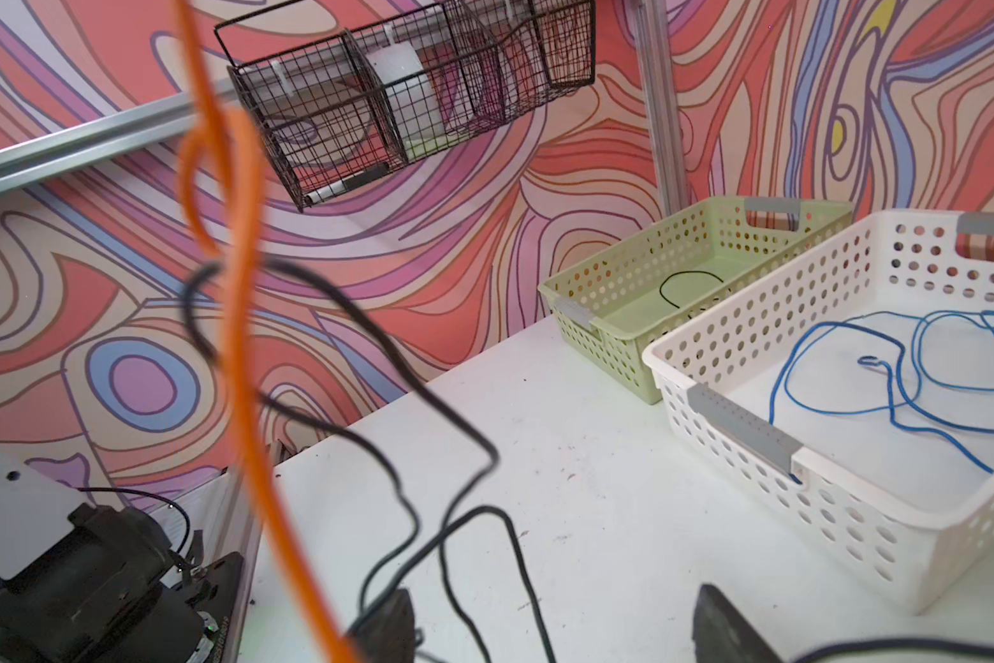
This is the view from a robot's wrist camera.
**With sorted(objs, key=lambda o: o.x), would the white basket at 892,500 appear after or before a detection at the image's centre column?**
after

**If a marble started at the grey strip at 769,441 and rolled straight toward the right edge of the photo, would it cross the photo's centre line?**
no

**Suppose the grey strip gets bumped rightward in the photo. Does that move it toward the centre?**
no

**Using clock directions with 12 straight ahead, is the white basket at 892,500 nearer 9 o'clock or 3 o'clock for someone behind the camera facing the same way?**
3 o'clock

